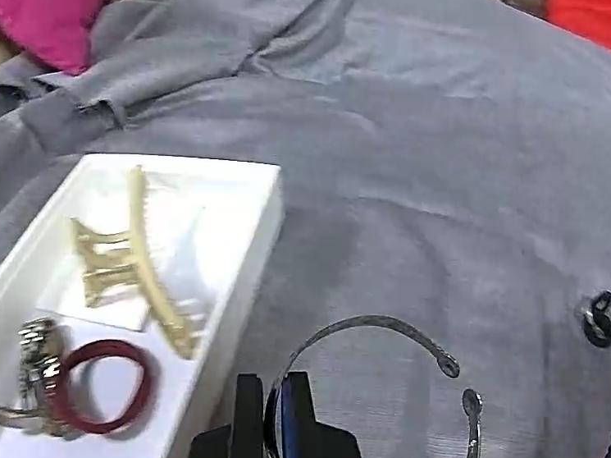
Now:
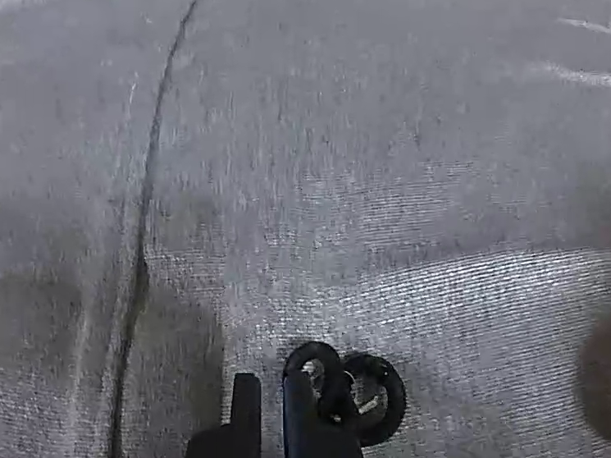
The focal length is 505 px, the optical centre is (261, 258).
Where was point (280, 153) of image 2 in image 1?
[579, 215]
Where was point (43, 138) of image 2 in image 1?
[466, 170]
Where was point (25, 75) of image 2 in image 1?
[436, 132]
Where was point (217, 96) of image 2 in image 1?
[547, 182]
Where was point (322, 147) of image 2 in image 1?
[595, 218]
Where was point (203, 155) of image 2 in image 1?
[548, 205]
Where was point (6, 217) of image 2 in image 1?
[461, 197]
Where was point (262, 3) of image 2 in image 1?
[554, 142]
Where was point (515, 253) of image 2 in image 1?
out of view
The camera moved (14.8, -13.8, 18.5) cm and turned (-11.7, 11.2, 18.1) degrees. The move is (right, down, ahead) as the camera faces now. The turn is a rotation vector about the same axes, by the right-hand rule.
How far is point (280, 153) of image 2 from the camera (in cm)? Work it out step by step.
In image 1: (579, 215)
Lens distortion: too large to triangulate
Depth ~ 18.9 cm
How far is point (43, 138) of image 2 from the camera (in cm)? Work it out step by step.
In image 1: (466, 170)
Lens distortion: too large to triangulate
Depth ~ 20.4 cm
